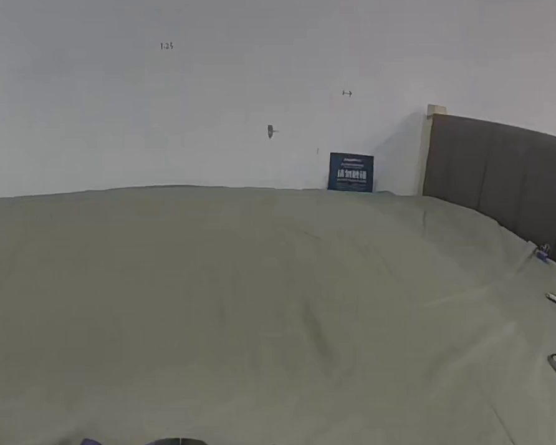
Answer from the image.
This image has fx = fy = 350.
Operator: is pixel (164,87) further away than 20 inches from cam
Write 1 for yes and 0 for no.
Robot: 1
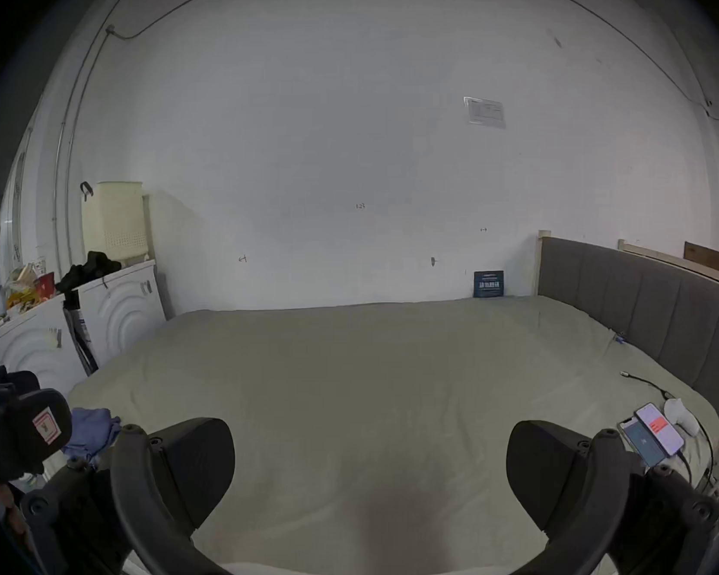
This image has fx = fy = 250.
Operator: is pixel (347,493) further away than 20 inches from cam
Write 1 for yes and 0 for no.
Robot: 0
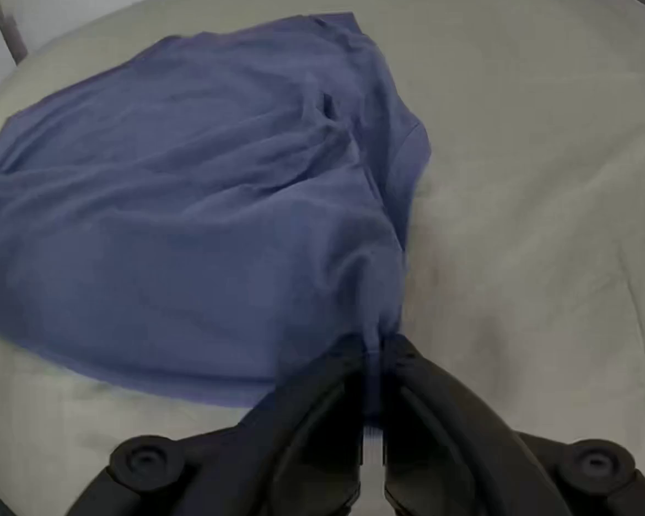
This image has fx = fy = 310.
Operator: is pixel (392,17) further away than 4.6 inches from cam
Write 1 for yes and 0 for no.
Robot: 1
